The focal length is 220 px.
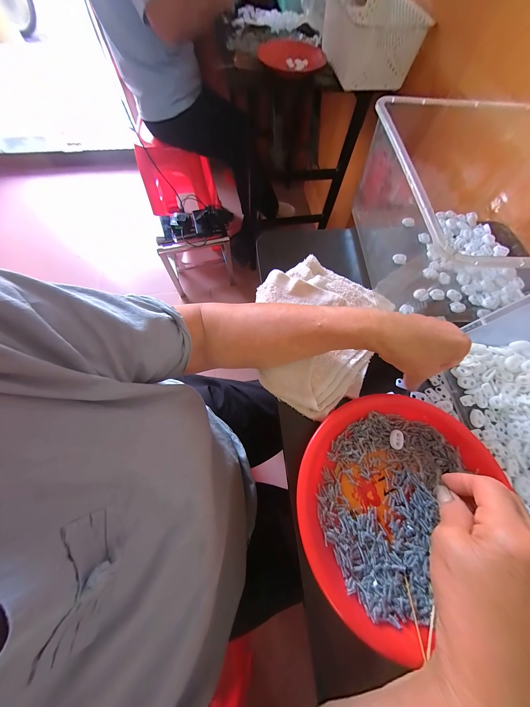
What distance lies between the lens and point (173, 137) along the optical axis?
35.15 inches

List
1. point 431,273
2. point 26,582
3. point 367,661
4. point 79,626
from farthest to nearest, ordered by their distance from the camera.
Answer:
point 431,273
point 367,661
point 79,626
point 26,582

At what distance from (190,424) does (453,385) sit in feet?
1.139

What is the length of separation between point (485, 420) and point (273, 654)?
2.907 ft

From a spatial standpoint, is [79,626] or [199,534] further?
[199,534]

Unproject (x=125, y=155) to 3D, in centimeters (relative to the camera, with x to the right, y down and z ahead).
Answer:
(-98.9, -140.2, 157.5)

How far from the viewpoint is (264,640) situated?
0.672 m

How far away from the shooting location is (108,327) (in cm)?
18.8

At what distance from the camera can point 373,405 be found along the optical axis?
27.5cm

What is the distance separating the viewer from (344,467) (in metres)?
0.263

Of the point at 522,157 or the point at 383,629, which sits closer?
the point at 383,629

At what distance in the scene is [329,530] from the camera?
0.772ft

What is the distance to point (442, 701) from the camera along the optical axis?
0.133 meters

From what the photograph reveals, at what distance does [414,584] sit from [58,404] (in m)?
0.353

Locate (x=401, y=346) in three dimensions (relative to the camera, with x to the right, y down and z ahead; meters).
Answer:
(0.138, -0.007, 0.225)

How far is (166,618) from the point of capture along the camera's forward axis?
16.6 cm

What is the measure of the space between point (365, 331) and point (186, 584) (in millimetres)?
278

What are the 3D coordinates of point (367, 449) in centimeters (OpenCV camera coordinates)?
(12.3, 11.6, 26.7)

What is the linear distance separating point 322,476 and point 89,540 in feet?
0.693

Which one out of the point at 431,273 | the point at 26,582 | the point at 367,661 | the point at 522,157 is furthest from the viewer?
the point at 522,157

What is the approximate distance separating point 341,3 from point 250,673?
196.5 centimetres

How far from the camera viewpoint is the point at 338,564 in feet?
0.736

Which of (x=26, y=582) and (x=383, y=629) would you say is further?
(x=383, y=629)
